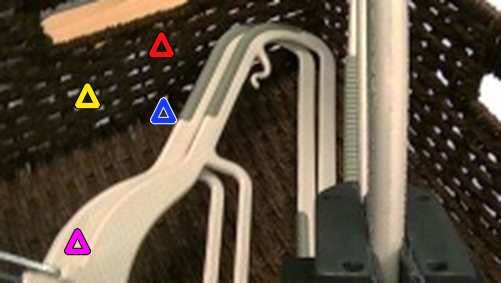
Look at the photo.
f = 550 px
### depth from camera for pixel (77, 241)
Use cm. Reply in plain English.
The range from the camera to pixel (77, 241) is 21.7 cm.

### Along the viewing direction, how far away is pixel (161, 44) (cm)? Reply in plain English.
The distance from the camera to pixel (161, 44) is 33.5 cm.

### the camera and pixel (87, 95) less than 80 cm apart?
yes

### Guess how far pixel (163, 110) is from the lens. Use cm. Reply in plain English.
Pixel (163, 110) has a depth from the camera of 36.3 cm.

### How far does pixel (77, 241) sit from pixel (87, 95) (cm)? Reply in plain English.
distance from pixel (87, 95) to pixel (77, 241) is roughly 13.4 cm

